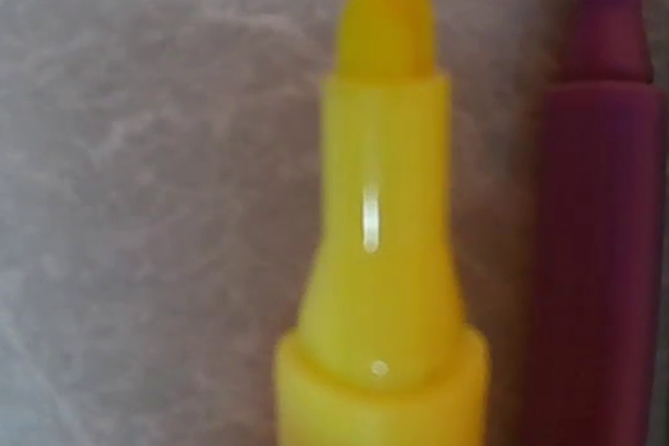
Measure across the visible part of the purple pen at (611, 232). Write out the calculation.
Actual size ≈ 1.4 cm
Endpoints: (536, 227), (661, 236)
Size in the image = √((661 − 536)² + (236 − 227)²) = 125 px
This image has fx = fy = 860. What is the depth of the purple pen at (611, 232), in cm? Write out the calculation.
Depth = focal length × actual size ÷ size in the image = 860 × 1.4 ÷ 125 = 9.6 cm
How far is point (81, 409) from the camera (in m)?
0.10
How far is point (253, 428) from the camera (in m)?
0.10
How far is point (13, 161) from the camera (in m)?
0.10
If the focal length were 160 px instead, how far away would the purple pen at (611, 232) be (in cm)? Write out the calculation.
Depth = focal length × actual size ÷ size in the image = 160 × 1.4 ÷ 125 = 1.8 cm
